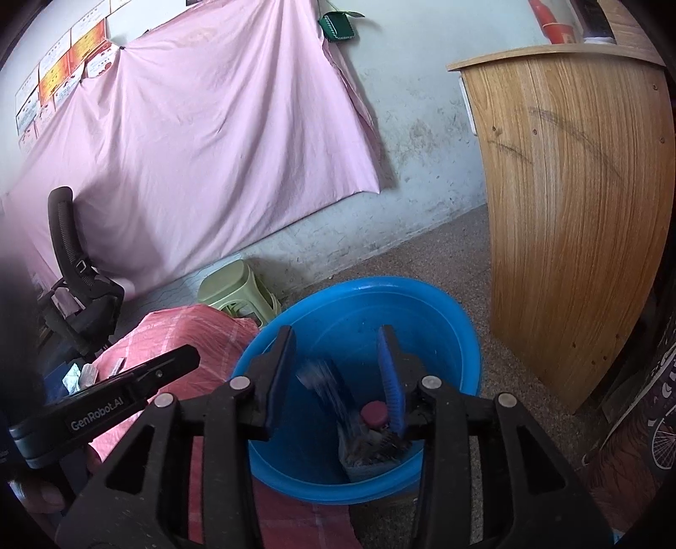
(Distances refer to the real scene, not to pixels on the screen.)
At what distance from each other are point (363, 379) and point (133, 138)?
1.162 m

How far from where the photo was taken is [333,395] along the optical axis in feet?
1.223

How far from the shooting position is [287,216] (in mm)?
1031

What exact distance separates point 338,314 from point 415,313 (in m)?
0.105

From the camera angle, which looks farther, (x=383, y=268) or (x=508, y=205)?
(x=383, y=268)

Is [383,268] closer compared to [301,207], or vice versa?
[301,207]

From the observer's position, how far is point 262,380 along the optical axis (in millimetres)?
79

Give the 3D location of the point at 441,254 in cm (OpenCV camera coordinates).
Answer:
(47.4, -6.7, 107.4)

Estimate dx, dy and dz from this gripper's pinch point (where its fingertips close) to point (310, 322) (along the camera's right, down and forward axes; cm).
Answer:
(-3.2, 3.5, 21.2)

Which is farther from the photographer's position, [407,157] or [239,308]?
[407,157]

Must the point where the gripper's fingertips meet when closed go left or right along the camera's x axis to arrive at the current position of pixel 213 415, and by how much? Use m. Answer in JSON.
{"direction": "left", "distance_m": 0.035}

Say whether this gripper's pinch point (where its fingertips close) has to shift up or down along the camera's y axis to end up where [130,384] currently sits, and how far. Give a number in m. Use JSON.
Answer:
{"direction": "down", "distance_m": 0.017}

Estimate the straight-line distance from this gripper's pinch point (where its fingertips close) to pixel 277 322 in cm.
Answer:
21.7

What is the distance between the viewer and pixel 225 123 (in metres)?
0.803

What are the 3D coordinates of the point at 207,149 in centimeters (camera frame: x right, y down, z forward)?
(-48.2, -45.5, 82.9)

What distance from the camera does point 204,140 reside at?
0.813 meters

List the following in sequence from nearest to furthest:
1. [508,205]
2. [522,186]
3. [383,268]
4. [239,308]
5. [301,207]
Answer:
1. [522,186]
2. [508,205]
3. [239,308]
4. [301,207]
5. [383,268]

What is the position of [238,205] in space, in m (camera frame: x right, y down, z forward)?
(-0.372, -0.250, 0.950)

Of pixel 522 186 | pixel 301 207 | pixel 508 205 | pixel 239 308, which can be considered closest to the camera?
pixel 522 186

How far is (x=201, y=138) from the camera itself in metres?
0.807

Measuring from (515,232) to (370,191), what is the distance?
758mm

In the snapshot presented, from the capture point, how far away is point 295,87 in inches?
31.03

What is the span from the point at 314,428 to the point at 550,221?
498 millimetres

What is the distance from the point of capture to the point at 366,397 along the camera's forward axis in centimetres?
41.9

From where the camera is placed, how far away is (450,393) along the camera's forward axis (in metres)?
0.070

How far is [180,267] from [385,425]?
101.1cm

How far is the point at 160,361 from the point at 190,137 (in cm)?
98.3
